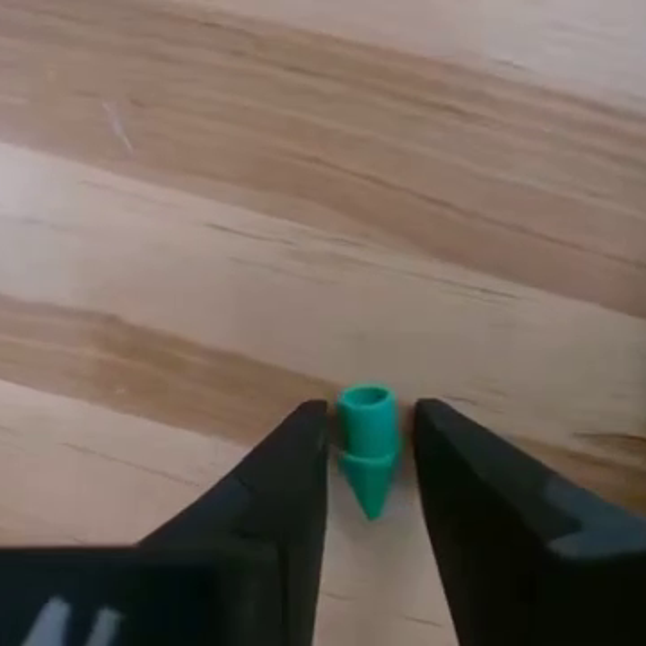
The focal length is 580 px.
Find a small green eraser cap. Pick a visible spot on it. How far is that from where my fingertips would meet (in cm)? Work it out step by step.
Where the fingertips would meet: pixel (379, 422), depth ≈ 10.9 cm
Small green eraser cap: pixel (365, 433), depth ≈ 9.8 cm
Forward = object depth - fingertip depth = 9.8 - 10.9 = -1.1 cm
Right of the fingertips ≈ -0.3 cm
Down from the fingertips ≈ 0.0 cm
Total distance = √(forward² + right² + down²) = √((-1.1)² + (-0.3)² + 0.0²) = 1.1 cm
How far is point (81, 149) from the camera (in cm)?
9.5
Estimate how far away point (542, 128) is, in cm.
9.1
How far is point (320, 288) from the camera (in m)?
0.10
